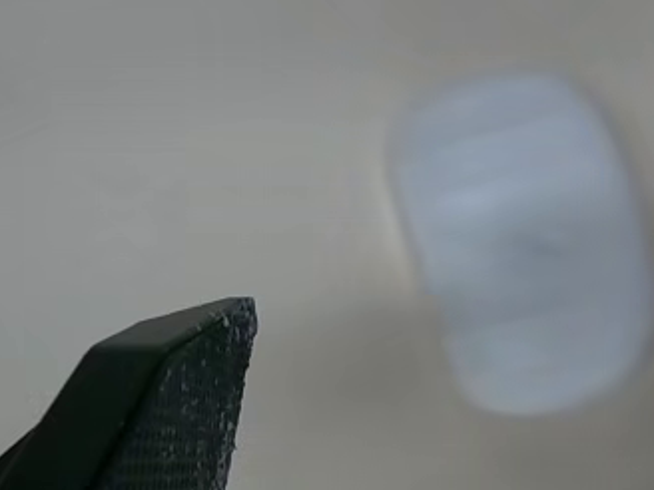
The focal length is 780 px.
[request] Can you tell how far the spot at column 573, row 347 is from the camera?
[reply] 19.1 centimeters
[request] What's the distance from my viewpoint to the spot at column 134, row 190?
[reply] 20.4 centimeters
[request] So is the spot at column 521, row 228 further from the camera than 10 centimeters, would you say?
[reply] yes
